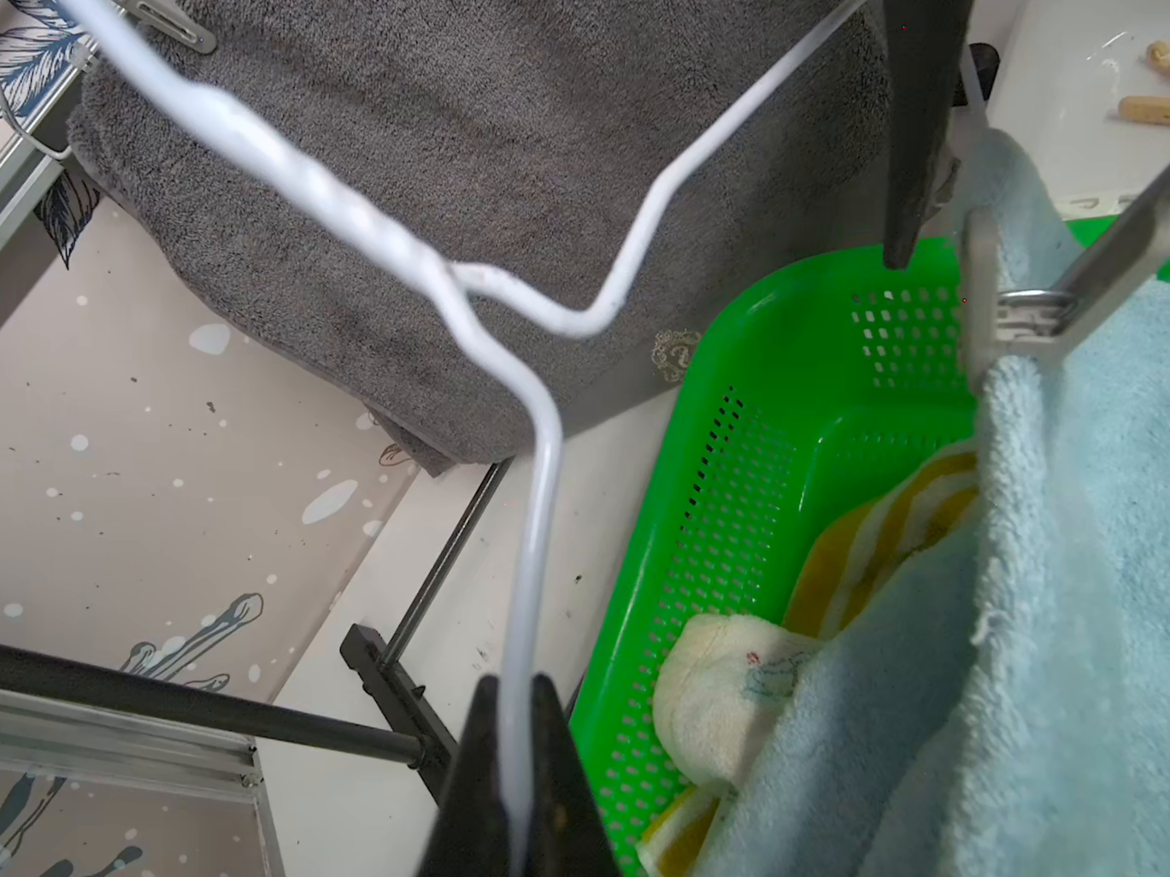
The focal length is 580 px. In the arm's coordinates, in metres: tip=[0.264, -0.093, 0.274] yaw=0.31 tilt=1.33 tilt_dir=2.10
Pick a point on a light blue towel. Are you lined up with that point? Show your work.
Light blue towel: at (1065, 717)
Going straight down, the gripper lands at: (833, 822)
Offset right in the image ~ 0.066 m
Offset up in the image ~ 0.004 m
Image right, in the arm's axes = (cos(yaw), sin(yaw)) = (cos(0.31), sin(0.31)) = (0.952, 0.305)
Image up, in the arm's axes = (-sin(yaw), cos(yaw)) = (-0.305, 0.952)
Move = offset right * image right + offset up * image up = 0.066 * (0.952, 0.305) + 0.004 * (-0.305, 0.952) = (0.062, 0.024) m
New position = tip + move = (0.264, -0.093) + (0.062, 0.024) = (0.326, -0.069) m
Distance to move = sqrt(0.062**2 + 0.024**2) = 0.066 m
Lined up (within 0.02 m)? 0.066 >= 0.02, so no
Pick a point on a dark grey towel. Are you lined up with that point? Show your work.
Dark grey towel: at (490, 37)
Going straight down, the gripper lands at: (833, 822)
Offset right in the image ~ -0.007 m
Offset up in the image ~ 0.296 m
Image right, in the arm's axes = (cos(yaw), sin(yaw)) = (cos(0.31), sin(0.31)) = (0.952, 0.305)
Image up, in the arm's axes = (-sin(yaw), cos(yaw)) = (-0.305, 0.952)
Move = offset right * image right + offset up * image up = -0.007 * (0.952, 0.305) + 0.296 * (-0.305, 0.952) = (-0.097, 0.280) m
New position = tip + move = (0.264, -0.093) + (-0.097, 0.280) = (0.167, 0.187) m
Distance to move = sqrt((-0.097)**2 + 0.280**2) = 0.296 m
Lined up (within 0.02 m)? 0.296 >= 0.02, so no
